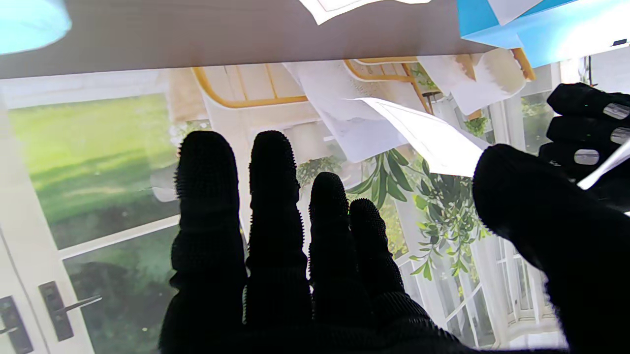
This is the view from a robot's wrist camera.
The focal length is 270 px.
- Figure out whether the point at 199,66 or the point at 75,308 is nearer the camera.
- The point at 75,308
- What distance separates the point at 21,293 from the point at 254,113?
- 0.369 meters
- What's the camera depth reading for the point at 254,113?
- 0.450 meters
